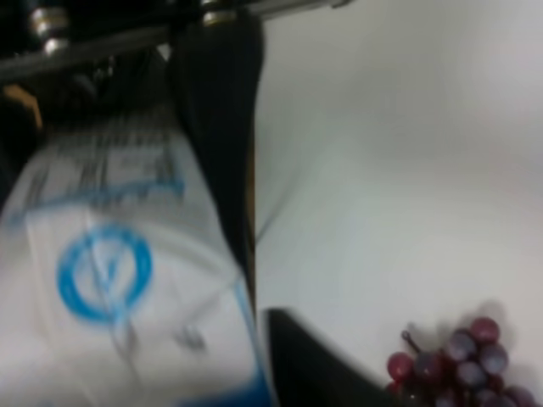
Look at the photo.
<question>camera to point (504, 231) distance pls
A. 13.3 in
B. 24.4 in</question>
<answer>A.</answer>
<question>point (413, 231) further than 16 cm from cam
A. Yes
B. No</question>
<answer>A.</answer>
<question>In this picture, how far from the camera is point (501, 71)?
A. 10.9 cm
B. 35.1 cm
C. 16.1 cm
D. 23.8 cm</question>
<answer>B.</answer>
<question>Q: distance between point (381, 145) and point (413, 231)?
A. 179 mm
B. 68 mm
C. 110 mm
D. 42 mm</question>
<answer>B.</answer>
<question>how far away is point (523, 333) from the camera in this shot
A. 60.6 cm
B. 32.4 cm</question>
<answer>B.</answer>
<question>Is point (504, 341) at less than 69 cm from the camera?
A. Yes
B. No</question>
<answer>A.</answer>
